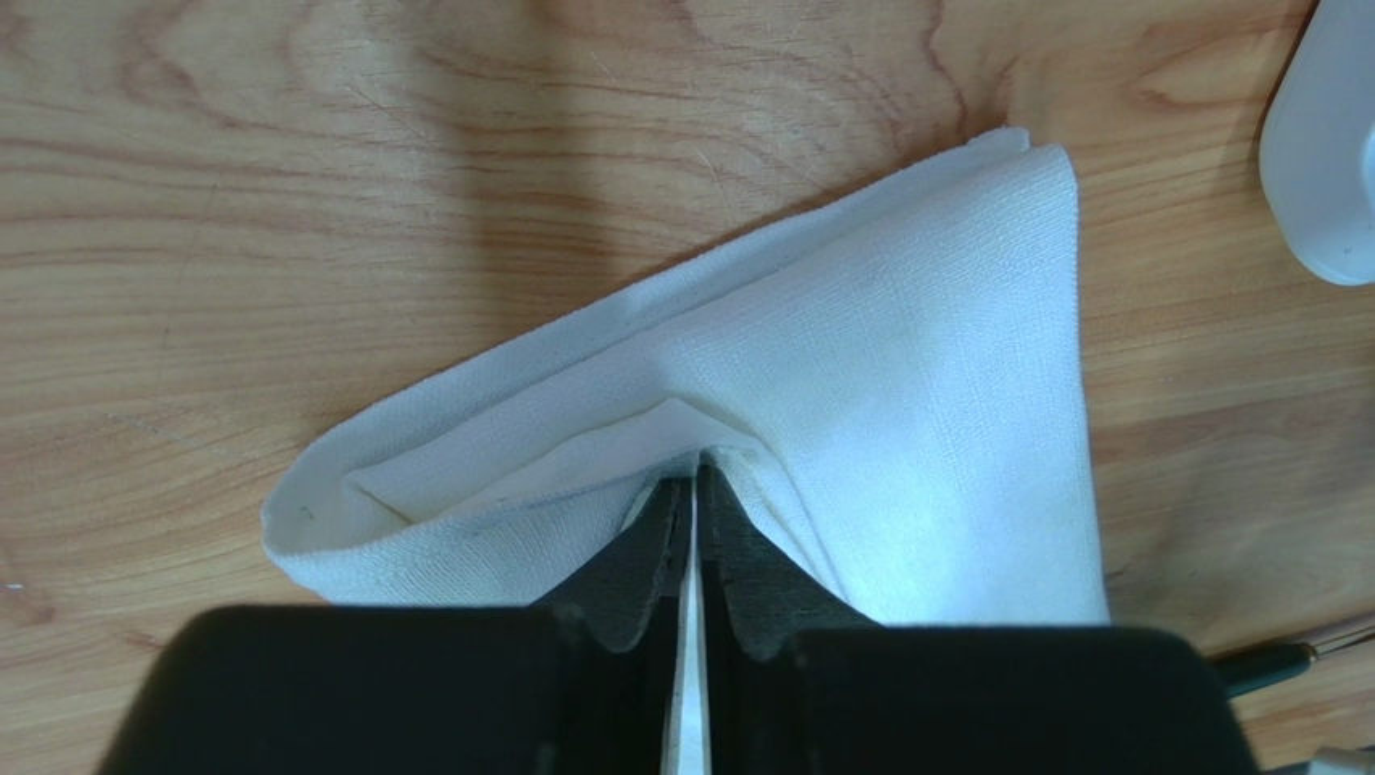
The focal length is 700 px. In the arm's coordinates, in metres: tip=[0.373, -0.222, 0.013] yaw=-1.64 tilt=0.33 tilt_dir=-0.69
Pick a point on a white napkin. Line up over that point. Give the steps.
White napkin: at (848, 354)
Spot straight below the gripper: (687, 460)
Error right in the image ~ 0.030 m
Error up in the image ~ 0.029 m
Image right, in the arm's axes = (cos(yaw), sin(yaw)) = (cos(-1.64), sin(-1.64)) = (-0.069, -0.998)
Image up, in the arm's axes = (-sin(yaw), cos(yaw)) = (0.998, -0.069)
Move = error right * image right + error up * image up = 0.030 * (-0.069, -0.998) + 0.029 * (0.998, -0.069) = (0.027, -0.032) m
New position = tip + move = (0.373, -0.222) + (0.027, -0.032) = (0.400, -0.254) m
Distance to move = sqrt(0.027**2 + (-0.032)**2) = 0.042 m
Already lined up (within 0.02 m)? 0.042 >= 0.02, so no
